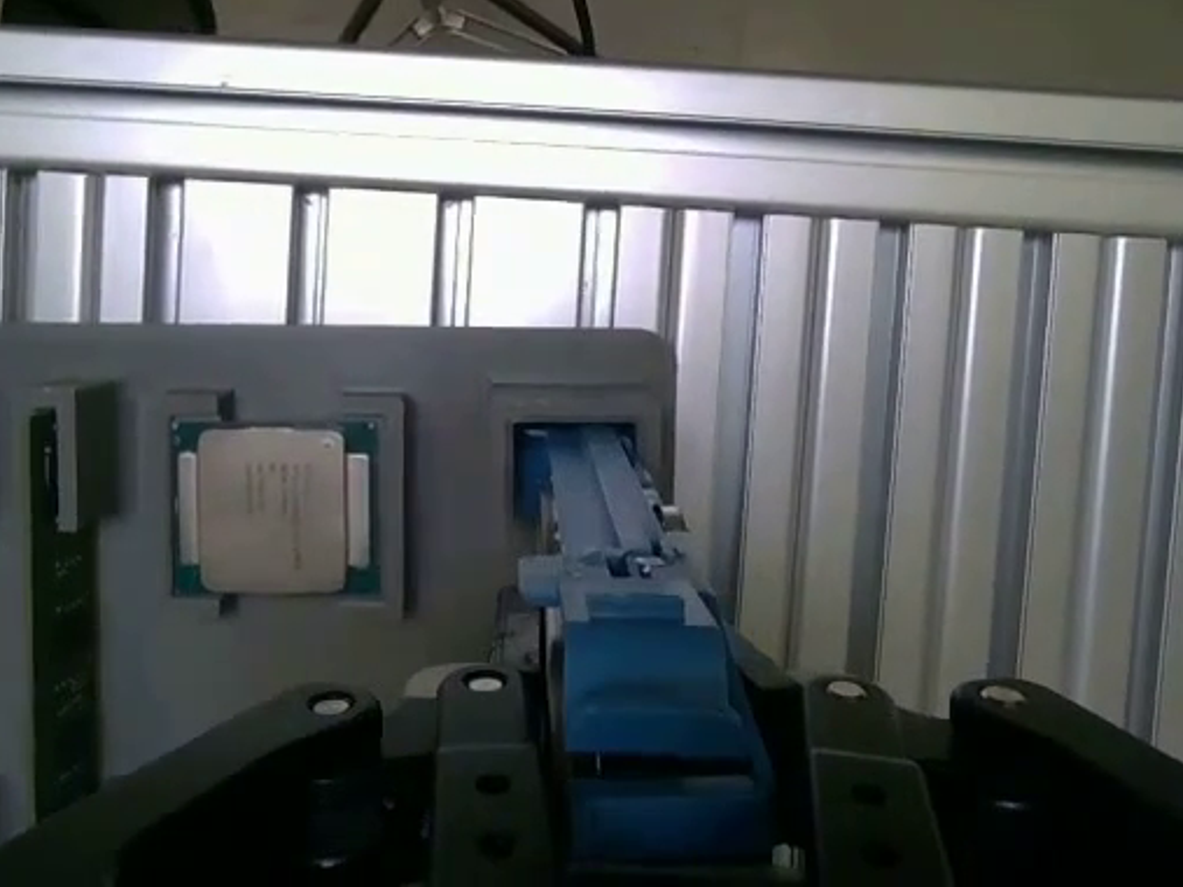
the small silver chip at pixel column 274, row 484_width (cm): 4
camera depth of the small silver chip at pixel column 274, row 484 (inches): 9
